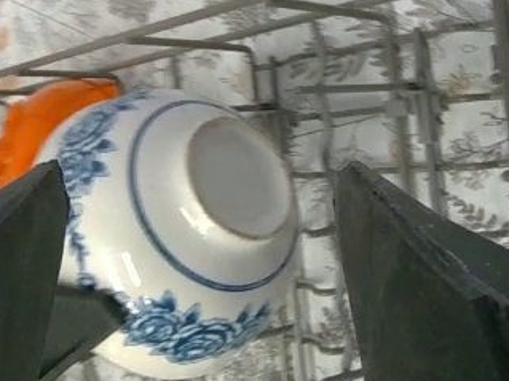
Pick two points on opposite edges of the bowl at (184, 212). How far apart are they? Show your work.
Physical span ≈ 10.5 cm
Edge pixels: (151, 91), (202, 373)
Apparent span = √((202 - 151)² + (373 - 91)²) = 287 px
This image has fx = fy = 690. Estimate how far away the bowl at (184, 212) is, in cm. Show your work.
Depth = focal length × physical span / apparent span = 690 × 10.5 / 287 = 25.2 cm
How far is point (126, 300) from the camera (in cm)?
23.0
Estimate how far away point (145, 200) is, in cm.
23.3
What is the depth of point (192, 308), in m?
0.233
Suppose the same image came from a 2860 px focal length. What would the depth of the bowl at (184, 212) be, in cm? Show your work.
Depth = focal length × physical span / apparent span = 2860 × 10.5 / 287 = 104.6 cm
